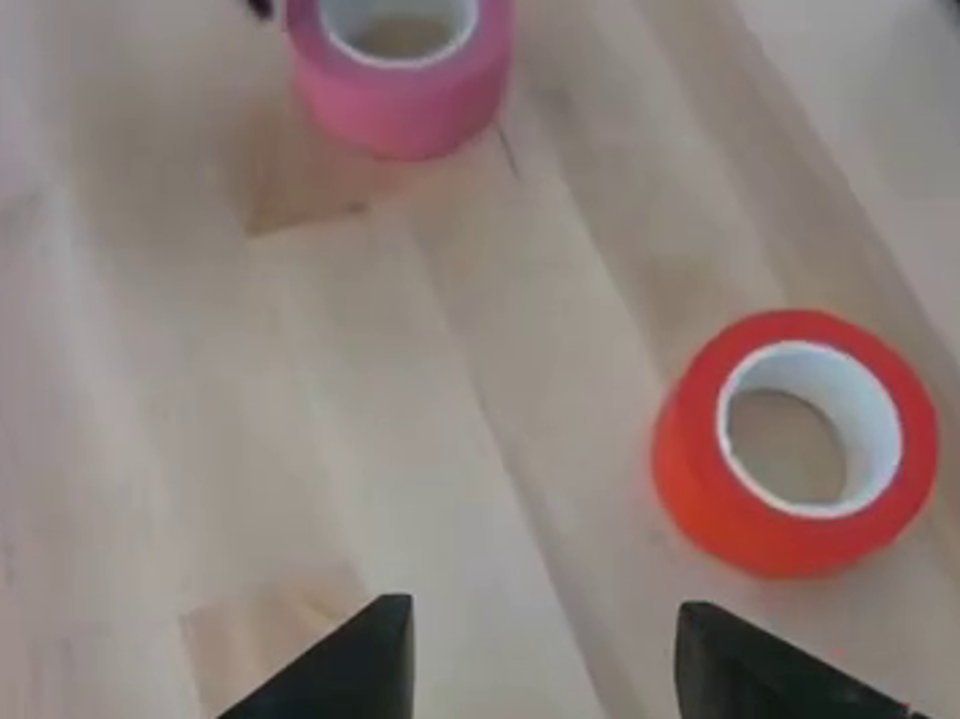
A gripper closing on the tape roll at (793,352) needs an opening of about 6 centimetres.
